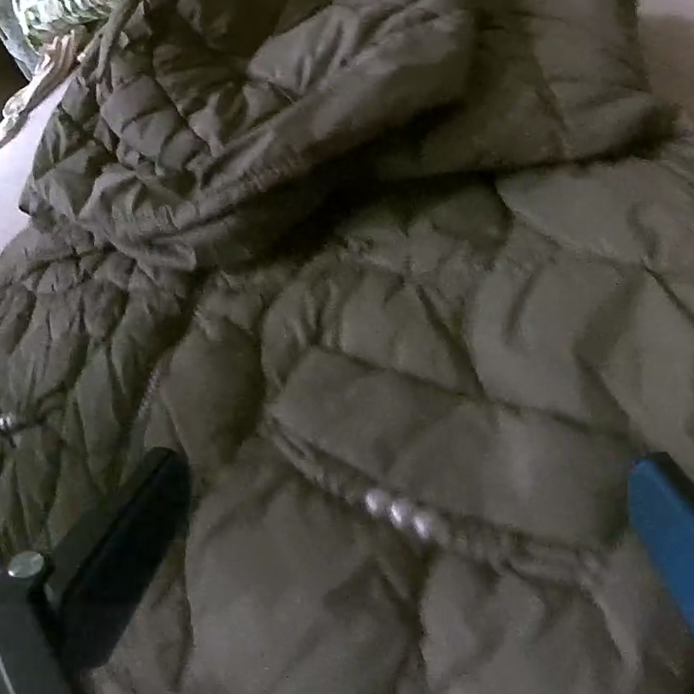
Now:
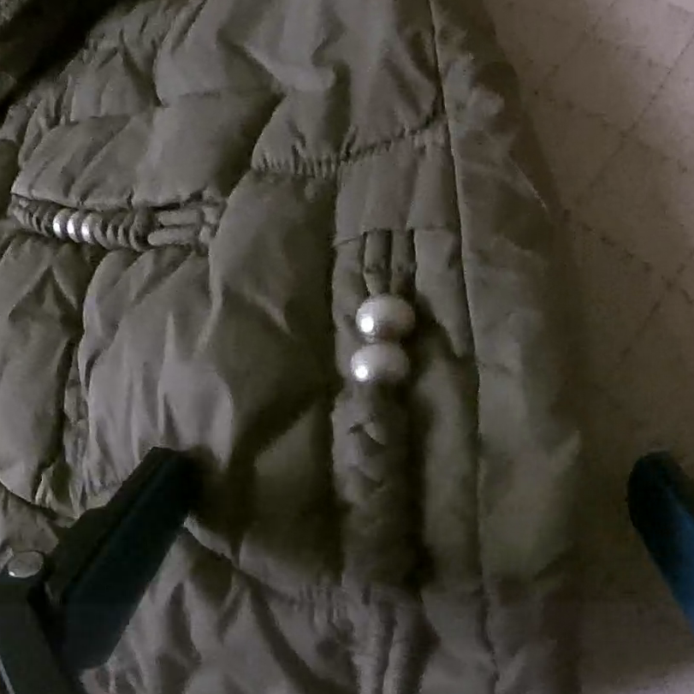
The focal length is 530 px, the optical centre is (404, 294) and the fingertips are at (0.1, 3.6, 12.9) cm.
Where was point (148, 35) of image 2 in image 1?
[449, 282]
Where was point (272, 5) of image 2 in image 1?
[627, 331]
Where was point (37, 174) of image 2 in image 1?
[327, 423]
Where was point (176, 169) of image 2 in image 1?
[556, 509]
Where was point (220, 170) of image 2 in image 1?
[606, 526]
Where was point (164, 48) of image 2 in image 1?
[482, 317]
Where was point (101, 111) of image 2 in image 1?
[398, 363]
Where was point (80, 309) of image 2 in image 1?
[417, 607]
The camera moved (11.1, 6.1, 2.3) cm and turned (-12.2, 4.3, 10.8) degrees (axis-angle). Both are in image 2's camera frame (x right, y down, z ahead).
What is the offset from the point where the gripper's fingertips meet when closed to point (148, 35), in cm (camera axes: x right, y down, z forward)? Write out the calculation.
Same point in image 1: (449, 282)
Lens distortion: too large to triangulate
Depth ≈ 19.5 cm
Right of the camera ≈ -11.4 cm
Down from the camera ≈ -11.5 cm
Offset = (right, down, depth) - fingertips = (-11.4, -11.5, 19.5) - (0.1, 3.6, 12.9) = (-11.5, -15.1, 6.6) cm
Is that point where the fingertips would close? no
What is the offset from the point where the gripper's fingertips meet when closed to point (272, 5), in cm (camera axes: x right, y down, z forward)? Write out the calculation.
Same point in image 1: (627, 331)
Lens distortion: too large to triangulate
Depth ≈ 15.9 cm
Right of the camera ≈ -4.6 cm
Down from the camera ≈ -9.9 cm
Offset = (right, down, depth) - fingertips = (-4.6, -9.9, 15.9) - (0.1, 3.6, 12.9) = (-4.7, -13.5, 3.0) cm
Is that point where the fingertips would close? no
